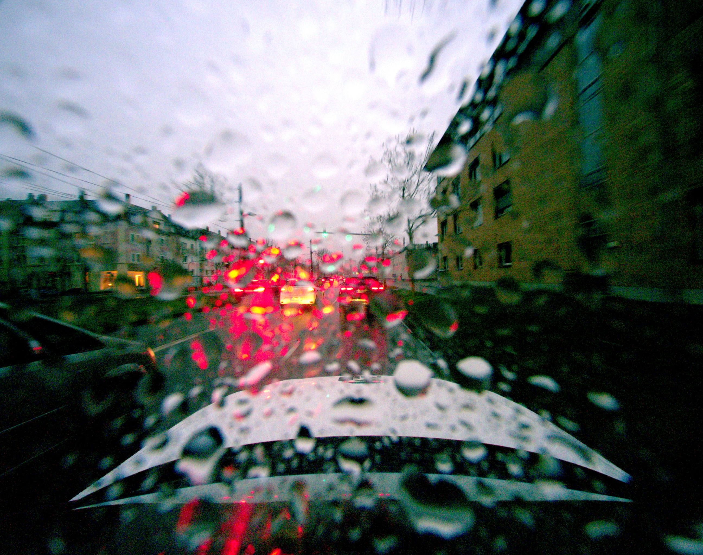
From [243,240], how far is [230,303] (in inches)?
265

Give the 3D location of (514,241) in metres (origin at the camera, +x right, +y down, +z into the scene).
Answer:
(9.50, -2.02, 15.79)

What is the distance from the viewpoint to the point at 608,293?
9986 mm

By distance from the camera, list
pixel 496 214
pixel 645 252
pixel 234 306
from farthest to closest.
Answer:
pixel 496 214, pixel 234 306, pixel 645 252

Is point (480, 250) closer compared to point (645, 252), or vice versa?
point (645, 252)

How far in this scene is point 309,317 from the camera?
1187 centimetres

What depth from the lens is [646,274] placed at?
8.69 meters

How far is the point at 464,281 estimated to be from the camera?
77.0ft

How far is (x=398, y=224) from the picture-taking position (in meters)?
15.7

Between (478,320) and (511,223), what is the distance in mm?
11797

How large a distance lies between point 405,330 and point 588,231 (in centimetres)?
1078

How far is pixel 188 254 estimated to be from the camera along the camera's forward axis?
210 ft

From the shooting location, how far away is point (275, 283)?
11797mm

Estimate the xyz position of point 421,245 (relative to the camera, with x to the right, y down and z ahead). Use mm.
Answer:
(11985, -5623, 48529)

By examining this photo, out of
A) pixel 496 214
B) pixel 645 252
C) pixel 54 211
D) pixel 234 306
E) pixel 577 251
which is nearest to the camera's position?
pixel 645 252

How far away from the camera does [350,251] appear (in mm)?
9688

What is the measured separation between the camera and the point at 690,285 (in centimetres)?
749

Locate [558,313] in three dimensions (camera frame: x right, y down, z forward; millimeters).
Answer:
(5931, 1083, 7723)

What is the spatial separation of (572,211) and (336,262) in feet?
35.0

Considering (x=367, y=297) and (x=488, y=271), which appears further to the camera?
(x=488, y=271)

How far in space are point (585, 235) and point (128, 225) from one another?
6219cm

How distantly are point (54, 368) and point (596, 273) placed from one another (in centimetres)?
1484

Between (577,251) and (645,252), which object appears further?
(577,251)
